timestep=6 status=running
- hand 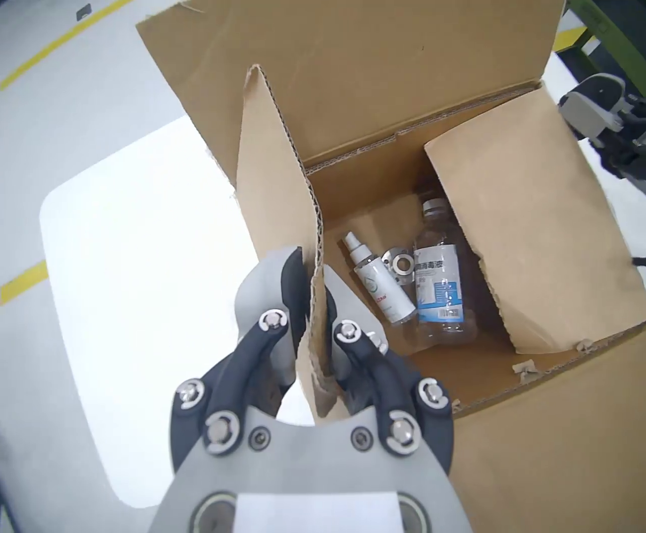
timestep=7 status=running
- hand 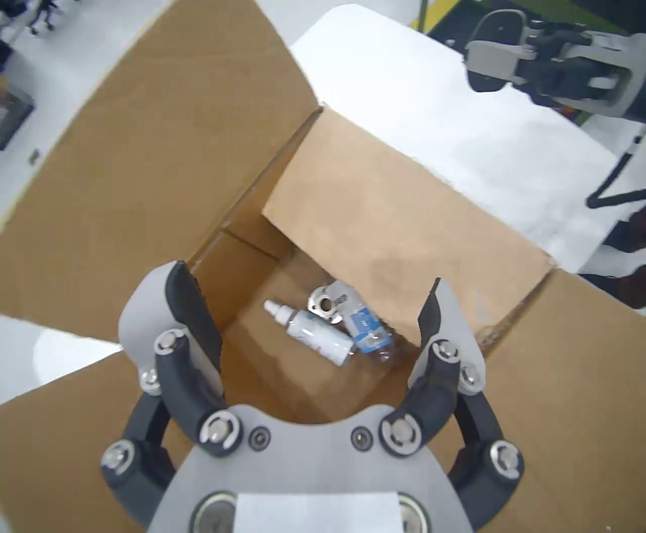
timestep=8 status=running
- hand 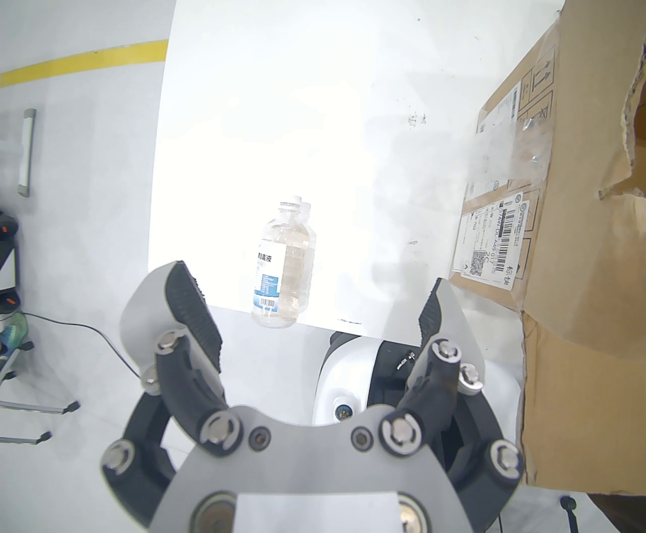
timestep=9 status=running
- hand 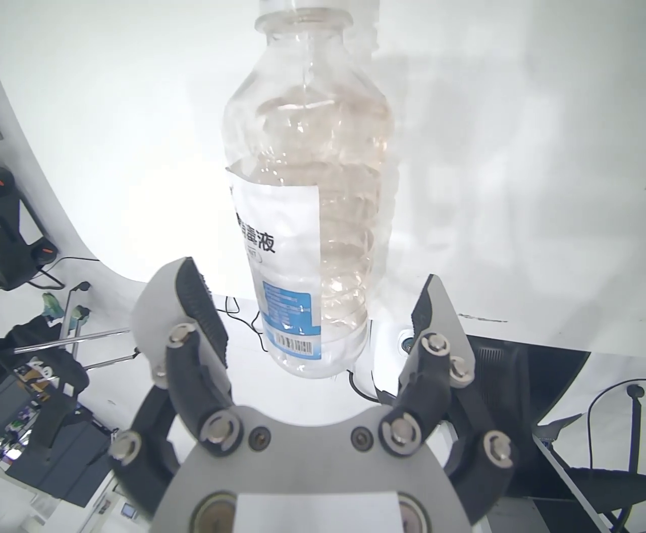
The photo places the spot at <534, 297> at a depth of 143mm.
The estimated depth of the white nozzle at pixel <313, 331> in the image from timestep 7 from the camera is 303mm.
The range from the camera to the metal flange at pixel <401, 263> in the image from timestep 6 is 343mm.
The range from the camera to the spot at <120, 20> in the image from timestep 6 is 1219mm.
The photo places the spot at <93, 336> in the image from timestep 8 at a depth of 1206mm.
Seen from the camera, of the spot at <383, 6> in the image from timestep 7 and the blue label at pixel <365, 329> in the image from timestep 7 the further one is the spot at <383, 6> in the image from timestep 7.
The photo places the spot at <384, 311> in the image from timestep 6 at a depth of 312mm.
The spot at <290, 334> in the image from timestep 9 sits 117mm from the camera.
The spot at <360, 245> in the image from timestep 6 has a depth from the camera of 332mm.
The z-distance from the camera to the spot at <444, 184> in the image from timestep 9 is 122mm.
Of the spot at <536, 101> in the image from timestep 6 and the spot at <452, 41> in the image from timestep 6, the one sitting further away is the spot at <536, 101> in the image from timestep 6.
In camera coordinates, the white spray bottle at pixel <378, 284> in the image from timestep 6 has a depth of 311mm.
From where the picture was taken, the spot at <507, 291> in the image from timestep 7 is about 178mm away.
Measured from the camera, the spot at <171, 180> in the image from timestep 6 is 407mm away.
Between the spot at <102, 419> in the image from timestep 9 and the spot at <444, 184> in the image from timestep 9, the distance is 5501mm.
